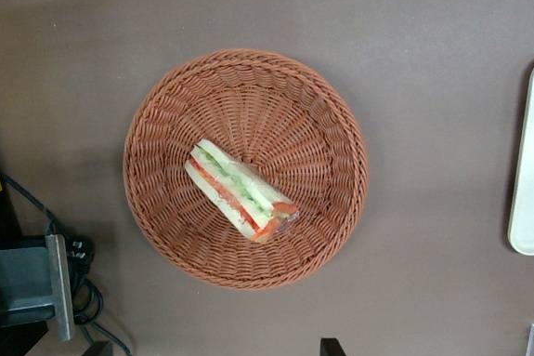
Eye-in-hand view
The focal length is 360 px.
### If the basket near (331, 113) and the sandwich near (239, 191) were each laid flat in a case, which would need the longer case, the basket near (331, 113) or the sandwich near (239, 191)?
the basket

### Which would leave less of the scene visible when the robot holds it up to its camera, the sandwich near (239, 191) or the basket near (331, 113)?
the basket

